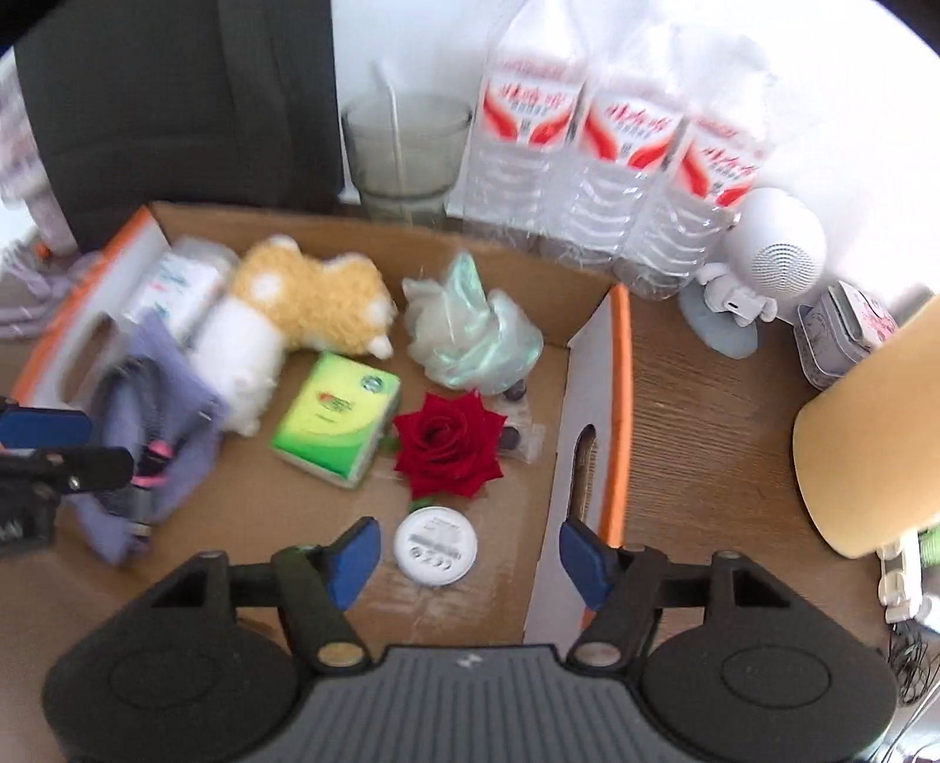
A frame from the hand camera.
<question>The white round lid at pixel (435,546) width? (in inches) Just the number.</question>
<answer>1.6</answer>
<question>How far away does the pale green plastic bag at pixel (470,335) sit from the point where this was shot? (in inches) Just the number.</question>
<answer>8.7</answer>
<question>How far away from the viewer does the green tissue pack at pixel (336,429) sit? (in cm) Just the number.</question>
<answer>22.0</answer>
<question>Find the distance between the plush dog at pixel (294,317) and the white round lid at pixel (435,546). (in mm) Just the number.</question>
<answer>143</answer>
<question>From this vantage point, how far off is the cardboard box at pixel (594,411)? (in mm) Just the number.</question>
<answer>216</answer>
